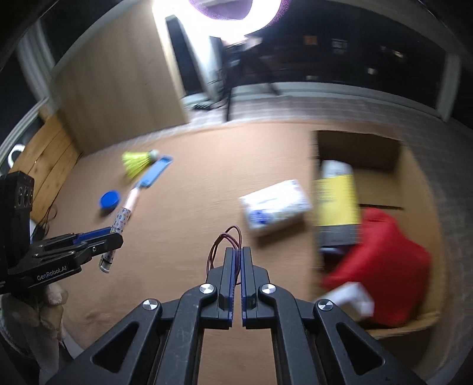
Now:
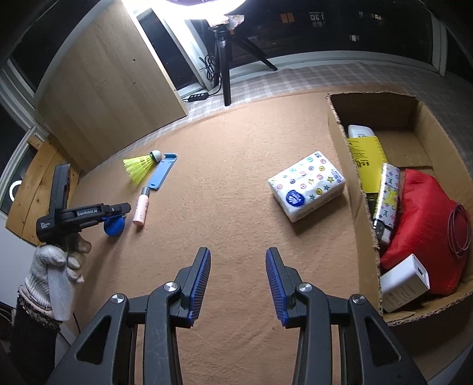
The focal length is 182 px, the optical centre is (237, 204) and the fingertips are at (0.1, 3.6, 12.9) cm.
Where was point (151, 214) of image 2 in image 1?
[139, 208]
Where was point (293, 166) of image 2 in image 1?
[268, 188]
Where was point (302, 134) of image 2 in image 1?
[286, 160]
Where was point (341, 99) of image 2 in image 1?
[325, 135]
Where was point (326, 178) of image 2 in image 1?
[294, 204]
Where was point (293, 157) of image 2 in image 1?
[273, 181]
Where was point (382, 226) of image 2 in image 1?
[333, 253]
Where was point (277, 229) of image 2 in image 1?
[243, 241]
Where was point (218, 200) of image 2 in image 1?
[199, 206]
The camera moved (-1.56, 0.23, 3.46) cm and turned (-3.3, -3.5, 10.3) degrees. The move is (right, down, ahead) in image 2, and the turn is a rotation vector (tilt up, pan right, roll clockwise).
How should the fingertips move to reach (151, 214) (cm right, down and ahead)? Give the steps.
Match in image 1: (139, 208)
Lens distortion: too large to triangulate
Depth by eye ≈ 29.2 cm
Right of the camera ≈ -15.0 cm
Down from the camera ≈ 1.8 cm
Offset = (right, down, depth) - fingertips = (-15.0, 1.8, 29.2) - (0.1, 3.6, 12.9) = (-15.1, -1.8, 16.3) cm
Would closing now pinch that exact spot? no
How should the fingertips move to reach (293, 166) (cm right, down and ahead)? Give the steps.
Match in image 1: (268, 188)
Lens distortion: too large to triangulate
Depth by eye ≈ 20.0 cm
Right of the camera ≈ 6.6 cm
Down from the camera ≈ -4.4 cm
Offset = (right, down, depth) - fingertips = (6.6, -4.4, 20.0) - (0.1, 3.6, 12.9) = (6.5, -8.0, 7.1) cm
Would closing now pinch that exact spot? no
